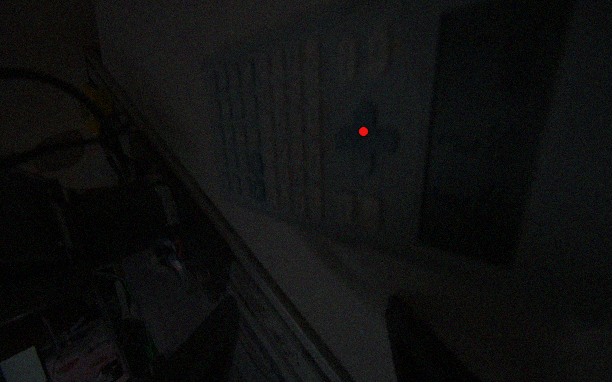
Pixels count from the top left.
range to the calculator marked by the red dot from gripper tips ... 0.07 metres
